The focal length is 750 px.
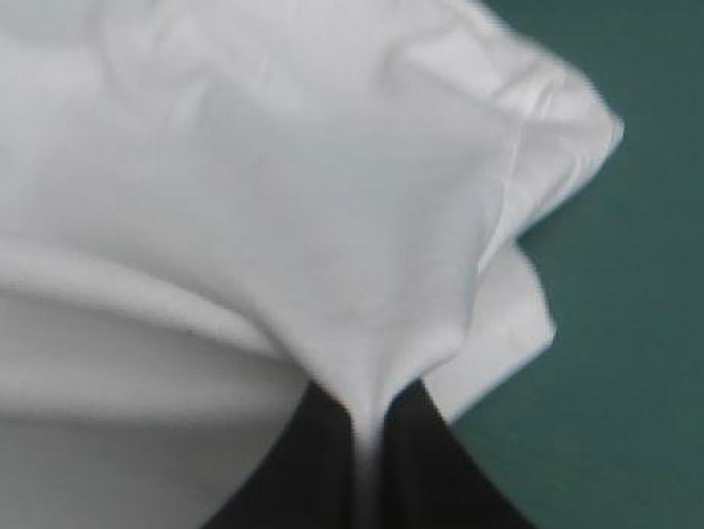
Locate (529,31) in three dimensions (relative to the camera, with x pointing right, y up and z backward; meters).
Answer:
(0.086, 0.113, -0.361)

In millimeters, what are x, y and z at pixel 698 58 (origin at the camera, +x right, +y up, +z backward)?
(166, 98, -357)

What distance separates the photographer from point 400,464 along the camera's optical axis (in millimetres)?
91

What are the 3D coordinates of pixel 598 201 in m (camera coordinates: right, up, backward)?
(0.111, 0.028, -0.340)

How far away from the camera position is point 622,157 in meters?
0.345

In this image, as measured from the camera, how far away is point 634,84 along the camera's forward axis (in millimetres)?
354

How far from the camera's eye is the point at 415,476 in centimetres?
8.8

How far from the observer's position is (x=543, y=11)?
0.363m

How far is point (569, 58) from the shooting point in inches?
14.08

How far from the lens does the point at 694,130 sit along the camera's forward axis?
0.348 meters

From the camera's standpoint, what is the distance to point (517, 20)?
36.2cm

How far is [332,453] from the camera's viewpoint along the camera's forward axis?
0.093 meters
